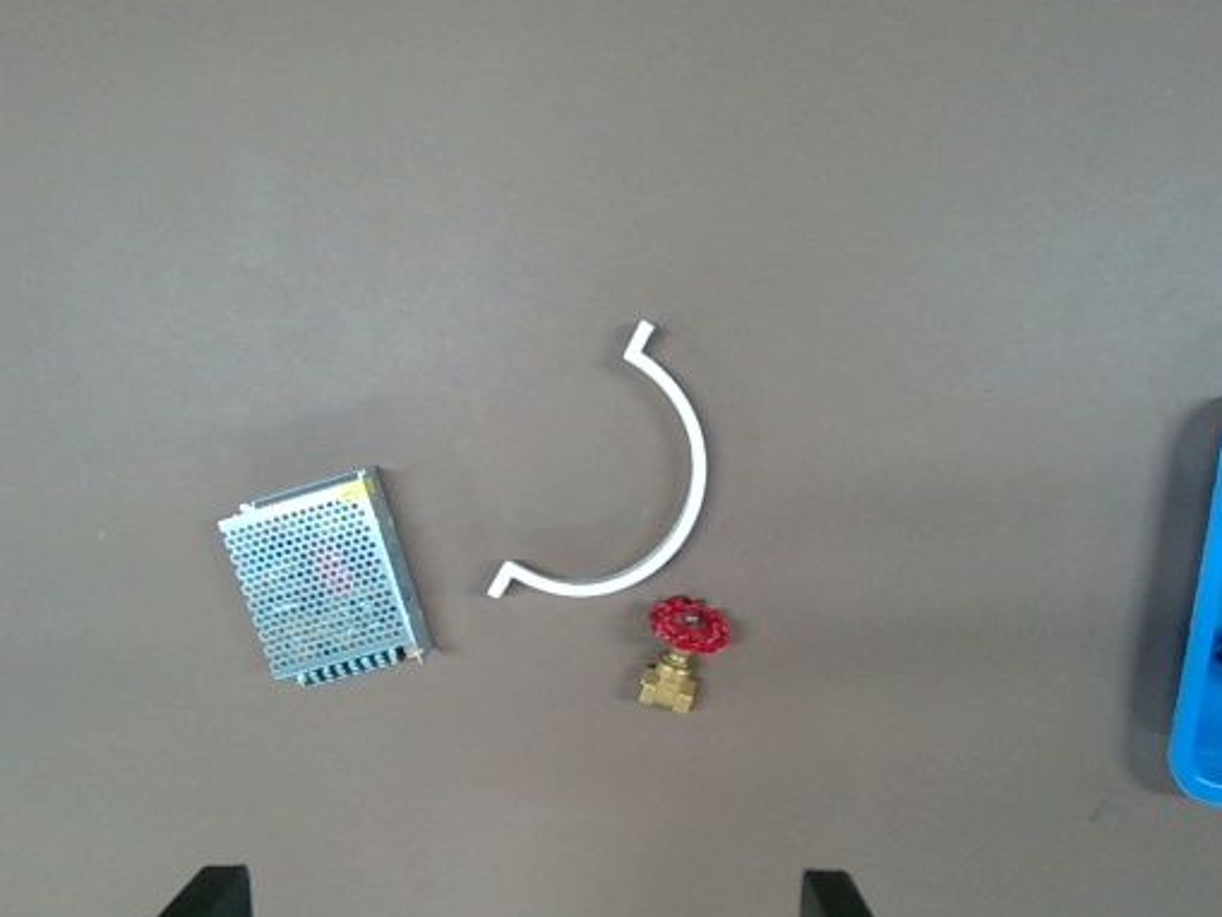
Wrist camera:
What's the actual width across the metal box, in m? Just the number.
0.108
